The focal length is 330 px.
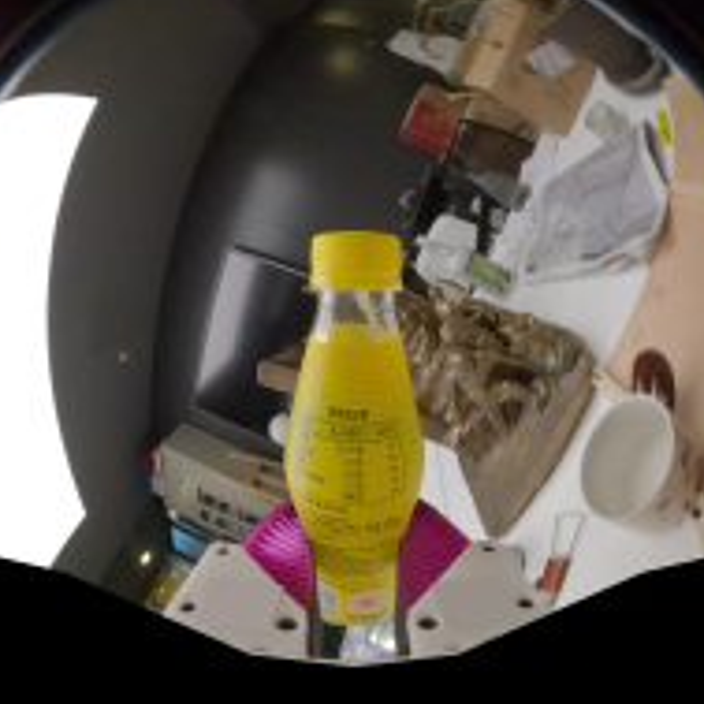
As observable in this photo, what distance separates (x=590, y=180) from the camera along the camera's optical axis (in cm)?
38.1

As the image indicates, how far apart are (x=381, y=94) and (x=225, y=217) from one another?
61.35 inches

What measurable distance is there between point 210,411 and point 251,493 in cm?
85.1

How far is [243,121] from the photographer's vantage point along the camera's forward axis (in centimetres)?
200.3

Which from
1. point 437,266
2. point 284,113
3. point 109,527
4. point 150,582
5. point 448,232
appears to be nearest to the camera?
point 448,232

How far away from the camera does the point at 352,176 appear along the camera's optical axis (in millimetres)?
2114

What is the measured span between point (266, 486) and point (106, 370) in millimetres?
1724

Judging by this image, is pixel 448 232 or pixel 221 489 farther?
pixel 221 489

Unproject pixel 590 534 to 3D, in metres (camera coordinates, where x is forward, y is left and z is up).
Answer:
(0.215, -0.238, -0.176)

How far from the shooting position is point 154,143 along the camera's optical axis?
1537 millimetres

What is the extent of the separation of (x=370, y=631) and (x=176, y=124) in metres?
2.84

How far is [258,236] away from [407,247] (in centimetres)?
112.2

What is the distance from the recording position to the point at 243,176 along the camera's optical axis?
7.136ft

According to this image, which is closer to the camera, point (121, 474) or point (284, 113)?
point (284, 113)

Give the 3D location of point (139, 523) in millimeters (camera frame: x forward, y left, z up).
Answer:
(3023, 2722, -2123)

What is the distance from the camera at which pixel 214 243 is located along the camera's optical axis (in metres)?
2.38

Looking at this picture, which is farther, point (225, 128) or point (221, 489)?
point (221, 489)

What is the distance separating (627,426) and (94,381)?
9.165ft

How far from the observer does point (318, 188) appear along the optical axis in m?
2.17

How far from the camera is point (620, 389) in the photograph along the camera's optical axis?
24.8cm

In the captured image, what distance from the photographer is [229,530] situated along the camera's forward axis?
9.455 feet

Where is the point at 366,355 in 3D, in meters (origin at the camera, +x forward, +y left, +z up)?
(0.098, -0.004, -0.001)

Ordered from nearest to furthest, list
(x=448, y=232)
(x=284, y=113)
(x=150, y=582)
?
(x=448, y=232), (x=284, y=113), (x=150, y=582)
